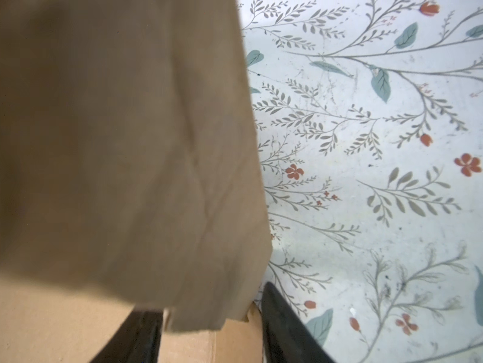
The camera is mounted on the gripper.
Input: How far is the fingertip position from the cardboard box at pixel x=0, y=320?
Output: 28.5 centimeters
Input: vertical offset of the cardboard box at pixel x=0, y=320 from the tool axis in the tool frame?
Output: 14.7 centimeters down
